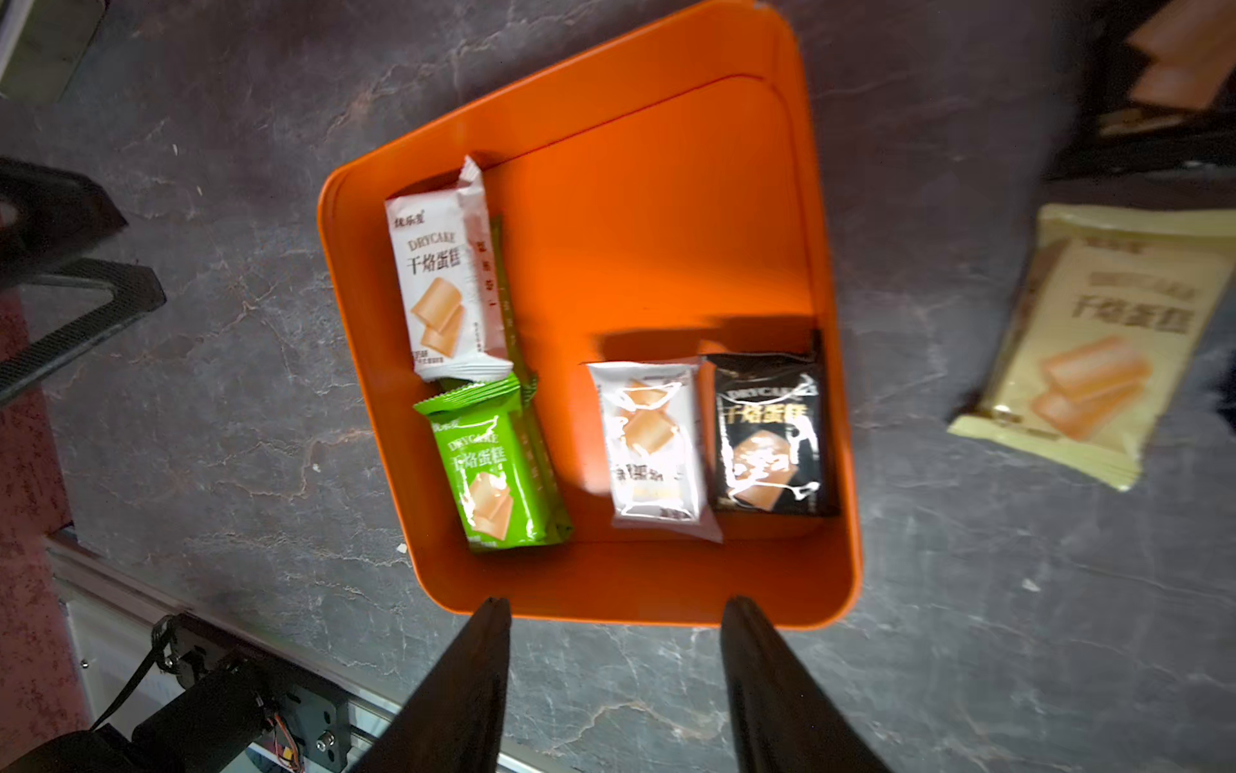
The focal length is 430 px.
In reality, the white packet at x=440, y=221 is 46 mm wide.
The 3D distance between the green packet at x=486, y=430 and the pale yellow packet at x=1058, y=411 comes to 217 mm.
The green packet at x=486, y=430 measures 49 mm across.
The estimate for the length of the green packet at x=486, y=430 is 76 mm.
